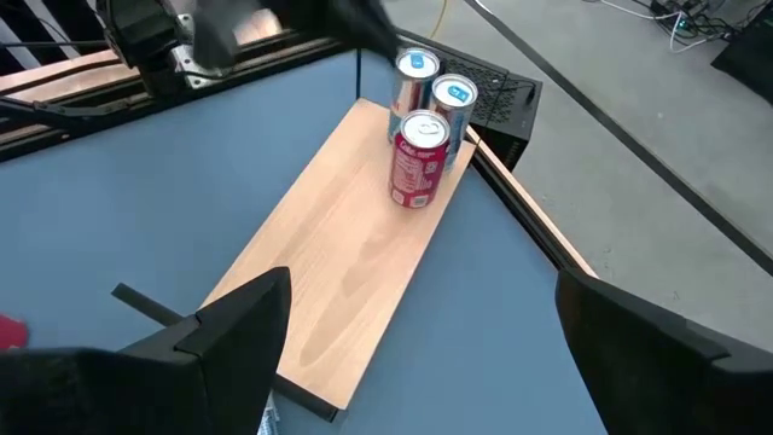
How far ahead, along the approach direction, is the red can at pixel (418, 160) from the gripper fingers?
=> Roughly 33.4 centimeters.
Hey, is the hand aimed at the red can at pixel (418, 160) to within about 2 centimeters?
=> No.
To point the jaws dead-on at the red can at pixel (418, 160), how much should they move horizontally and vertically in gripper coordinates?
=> Right 1.9 centimeters, down 3.6 centimeters.
